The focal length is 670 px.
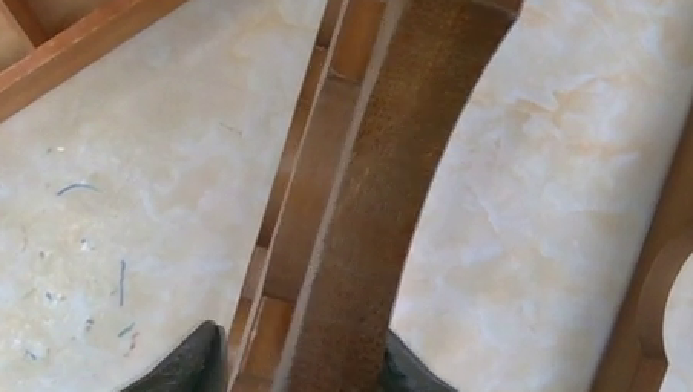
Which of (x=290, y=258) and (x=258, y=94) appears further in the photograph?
(x=258, y=94)

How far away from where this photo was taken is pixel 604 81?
375mm

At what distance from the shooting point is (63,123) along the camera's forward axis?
0.334m

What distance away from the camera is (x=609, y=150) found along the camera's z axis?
0.378 metres

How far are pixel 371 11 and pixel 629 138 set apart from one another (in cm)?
23.1

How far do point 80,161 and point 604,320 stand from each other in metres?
0.303

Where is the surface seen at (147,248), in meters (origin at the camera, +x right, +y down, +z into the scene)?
(-0.105, 0.028, 0.344)

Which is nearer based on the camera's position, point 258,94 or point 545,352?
point 258,94

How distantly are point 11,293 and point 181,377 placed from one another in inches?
10.91

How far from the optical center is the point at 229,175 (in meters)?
0.348

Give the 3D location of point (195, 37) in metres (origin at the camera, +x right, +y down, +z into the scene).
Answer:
(-0.078, -0.081, 0.341)

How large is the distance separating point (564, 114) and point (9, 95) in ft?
0.932

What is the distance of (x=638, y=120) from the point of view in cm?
37.9

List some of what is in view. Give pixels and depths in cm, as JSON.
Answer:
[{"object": "upright post", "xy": [380, 207], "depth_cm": 9.9}]

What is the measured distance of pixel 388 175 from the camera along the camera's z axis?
9.8 cm

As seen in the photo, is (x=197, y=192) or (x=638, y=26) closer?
(x=197, y=192)

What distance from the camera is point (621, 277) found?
0.384 meters

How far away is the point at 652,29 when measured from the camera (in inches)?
14.86
